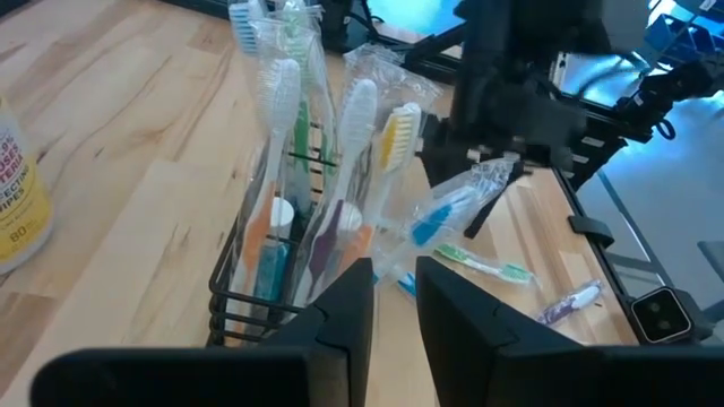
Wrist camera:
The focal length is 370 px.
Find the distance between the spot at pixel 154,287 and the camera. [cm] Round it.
Roughly 26 centimetres.
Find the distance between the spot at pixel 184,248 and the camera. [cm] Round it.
Roughly 29 centimetres.
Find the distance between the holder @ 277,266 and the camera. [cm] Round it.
Roughly 21 centimetres.
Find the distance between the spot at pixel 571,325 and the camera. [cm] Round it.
Roughly 35 centimetres.
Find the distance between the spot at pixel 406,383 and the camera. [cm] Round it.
Roughly 27 centimetres.
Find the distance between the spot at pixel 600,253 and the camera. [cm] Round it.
Roughly 44 centimetres.
